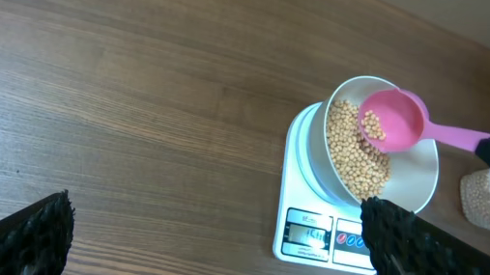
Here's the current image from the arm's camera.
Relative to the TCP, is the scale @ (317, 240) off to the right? yes
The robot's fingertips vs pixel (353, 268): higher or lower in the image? higher
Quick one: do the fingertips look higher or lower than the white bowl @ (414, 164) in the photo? lower
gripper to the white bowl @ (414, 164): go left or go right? right
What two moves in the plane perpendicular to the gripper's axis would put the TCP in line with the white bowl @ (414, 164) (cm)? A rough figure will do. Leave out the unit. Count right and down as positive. 24, 18
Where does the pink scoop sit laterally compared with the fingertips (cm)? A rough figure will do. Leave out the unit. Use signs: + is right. 20
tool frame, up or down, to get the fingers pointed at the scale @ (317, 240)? down
